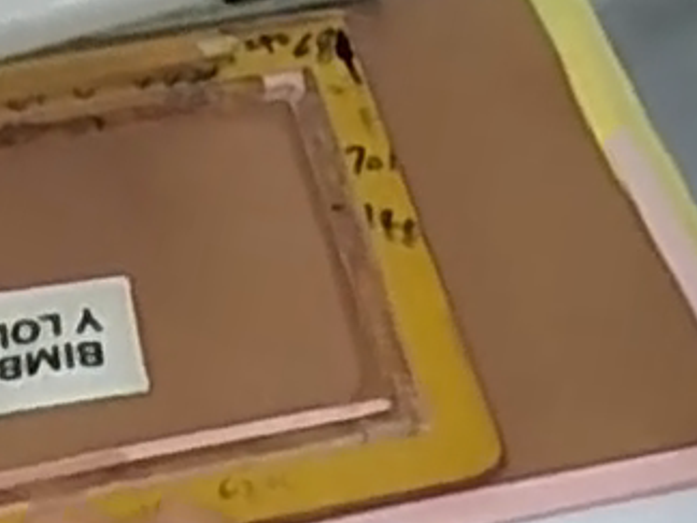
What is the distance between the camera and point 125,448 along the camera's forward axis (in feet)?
1.215

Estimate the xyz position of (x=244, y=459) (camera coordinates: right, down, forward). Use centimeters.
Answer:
(-2.7, 5.1, 36.7)

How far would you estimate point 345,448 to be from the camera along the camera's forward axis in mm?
372

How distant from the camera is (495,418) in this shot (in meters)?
0.379

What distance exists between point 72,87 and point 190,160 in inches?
1.75

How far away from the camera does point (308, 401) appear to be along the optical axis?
382 mm

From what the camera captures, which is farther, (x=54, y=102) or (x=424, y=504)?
(x=54, y=102)

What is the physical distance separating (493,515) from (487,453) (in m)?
0.017

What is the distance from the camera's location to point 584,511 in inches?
14.50

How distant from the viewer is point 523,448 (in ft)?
1.229

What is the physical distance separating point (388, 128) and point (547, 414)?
0.107m

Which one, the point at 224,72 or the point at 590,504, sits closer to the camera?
the point at 590,504

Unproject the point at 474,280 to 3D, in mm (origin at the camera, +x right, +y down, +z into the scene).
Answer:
(35, 5, 406)

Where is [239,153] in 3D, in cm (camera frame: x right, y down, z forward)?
(-3.3, -3.3, 43.5)

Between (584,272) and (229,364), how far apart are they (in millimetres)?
104

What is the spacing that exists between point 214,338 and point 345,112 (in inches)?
3.49

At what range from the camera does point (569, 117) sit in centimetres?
45.0

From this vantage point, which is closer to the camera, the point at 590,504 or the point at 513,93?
the point at 590,504

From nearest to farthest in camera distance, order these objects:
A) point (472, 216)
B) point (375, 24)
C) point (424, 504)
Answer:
point (424, 504) → point (472, 216) → point (375, 24)

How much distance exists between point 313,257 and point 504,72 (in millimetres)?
97

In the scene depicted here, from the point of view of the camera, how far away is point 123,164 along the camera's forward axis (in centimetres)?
43.1

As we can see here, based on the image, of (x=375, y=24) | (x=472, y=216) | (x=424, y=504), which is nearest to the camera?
(x=424, y=504)

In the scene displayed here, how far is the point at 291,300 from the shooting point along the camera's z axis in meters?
0.402
